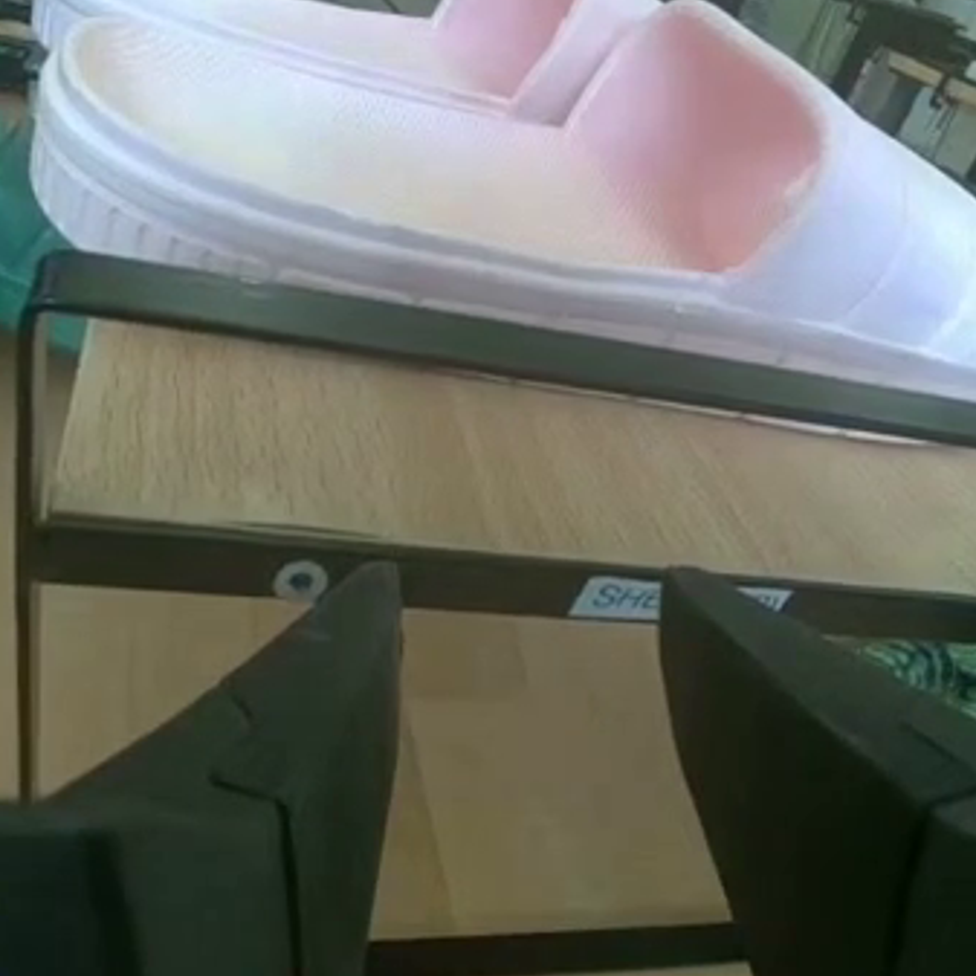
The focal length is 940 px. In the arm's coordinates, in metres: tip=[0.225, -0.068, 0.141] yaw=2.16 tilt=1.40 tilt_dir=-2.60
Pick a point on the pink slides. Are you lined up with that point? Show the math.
Pink slides: pixel (571, 149)
Going straight down, the gripper lands: below the image
Offset right in the image: about 0.021 m
Offset up in the image: about 0.153 m
Image right, in the arm's axes = (cos(yaw), sin(yaw)) = (cos(2.16), sin(2.16)) = (-0.556, 0.831)
Image up, in the arm's axes = (-sin(yaw), cos(yaw)) = (-0.831, -0.556)
Move = offset right * image right + offset up * image up = 0.021 * (-0.556, 0.831) + 0.153 * (-0.831, -0.556) = (-0.139, -0.068) m
New position = tip + move = (0.225, -0.068) + (-0.139, -0.068) = (0.086, -0.136) m
Distance to move = sqrt((-0.139)^2 + (-0.068)^2) = 0.155 m
Lined up (within 0.02 m)? 0.155 >= 0.02, so no
